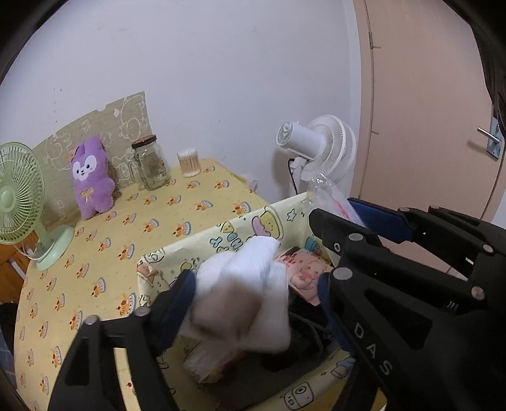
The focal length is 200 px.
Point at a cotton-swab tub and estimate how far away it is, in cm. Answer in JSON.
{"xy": [189, 162], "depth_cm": 49.6}
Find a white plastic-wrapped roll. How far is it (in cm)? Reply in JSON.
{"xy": [249, 284], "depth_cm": 10.8}
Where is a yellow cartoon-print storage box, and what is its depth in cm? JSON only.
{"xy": [227, 234], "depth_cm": 18.1}
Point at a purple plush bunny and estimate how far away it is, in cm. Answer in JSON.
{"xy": [91, 176], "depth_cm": 37.1}
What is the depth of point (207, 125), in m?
0.581
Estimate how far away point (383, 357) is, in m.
0.032
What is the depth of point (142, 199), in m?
0.449
